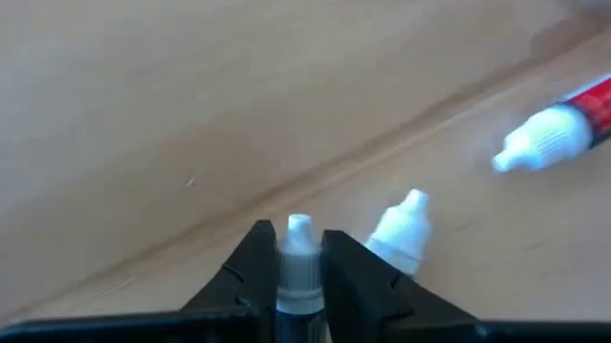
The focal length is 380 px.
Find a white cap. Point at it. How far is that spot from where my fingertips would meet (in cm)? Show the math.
Where the fingertips would meet: at (308, 241), depth ≈ 11.0 cm
White cap: at (552, 138), depth ≈ 11.6 cm
Forward = object depth - fingertip depth = 11.6 - 11.0 = 0.6 cm
Right of the fingertips ≈ 7.7 cm
Down from the fingertips ≈ -3.1 cm
Distance = √(forward² + right² + down²) = √(0.6² + 7.7² + (-3.1)²) = 8.3 cm
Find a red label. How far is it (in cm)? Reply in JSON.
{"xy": [609, 102], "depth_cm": 11.5}
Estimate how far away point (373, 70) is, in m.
0.13
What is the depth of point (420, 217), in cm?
11.8
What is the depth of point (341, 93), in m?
0.13
